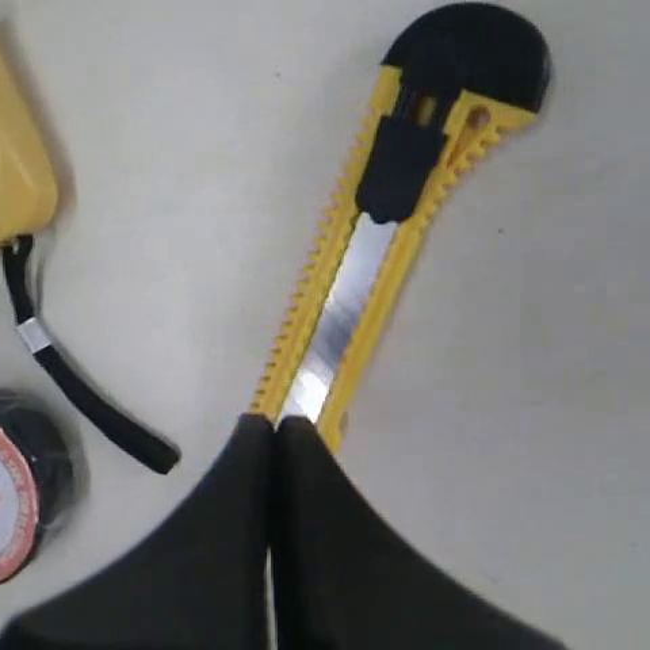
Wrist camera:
TCP lateral offset to the utility knife at [396, 229]: right: 3 cm
approach-axis distance from the fingertips to the utility knife at [396, 229]: 6 cm
